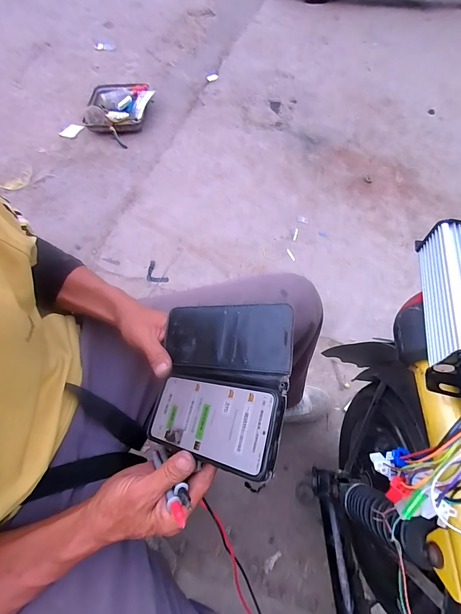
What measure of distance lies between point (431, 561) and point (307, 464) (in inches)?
20.92

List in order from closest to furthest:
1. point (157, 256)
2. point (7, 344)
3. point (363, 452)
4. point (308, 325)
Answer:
point (7, 344) → point (308, 325) → point (363, 452) → point (157, 256)

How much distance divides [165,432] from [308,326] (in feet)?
0.784

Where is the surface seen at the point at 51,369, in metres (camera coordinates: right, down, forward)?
(-0.227, 0.079, 0.386)

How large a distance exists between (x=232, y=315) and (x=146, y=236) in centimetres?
85.9

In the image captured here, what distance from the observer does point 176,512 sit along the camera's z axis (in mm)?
281

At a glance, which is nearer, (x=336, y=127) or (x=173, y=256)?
(x=173, y=256)

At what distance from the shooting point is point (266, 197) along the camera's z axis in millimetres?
1235

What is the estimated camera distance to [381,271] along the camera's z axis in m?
1.097

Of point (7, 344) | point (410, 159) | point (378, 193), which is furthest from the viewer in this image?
point (410, 159)

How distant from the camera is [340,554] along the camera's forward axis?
495 millimetres

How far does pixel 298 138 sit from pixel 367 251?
2.060 feet

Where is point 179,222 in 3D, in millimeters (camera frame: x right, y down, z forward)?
(-192, -318, 1138)

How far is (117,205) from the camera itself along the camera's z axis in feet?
3.739

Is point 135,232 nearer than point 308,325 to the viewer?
No

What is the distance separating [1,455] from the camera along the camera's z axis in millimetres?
284

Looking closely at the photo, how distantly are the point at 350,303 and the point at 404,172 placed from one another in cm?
69.6

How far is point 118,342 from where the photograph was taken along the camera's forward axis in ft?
1.571

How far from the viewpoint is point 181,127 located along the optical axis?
1.349 m

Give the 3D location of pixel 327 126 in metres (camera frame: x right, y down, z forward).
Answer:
(0.453, -0.845, 1.426)

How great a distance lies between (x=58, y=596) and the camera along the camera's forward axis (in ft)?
0.987

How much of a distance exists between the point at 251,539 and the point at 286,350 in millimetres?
624

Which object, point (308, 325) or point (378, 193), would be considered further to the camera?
point (378, 193)
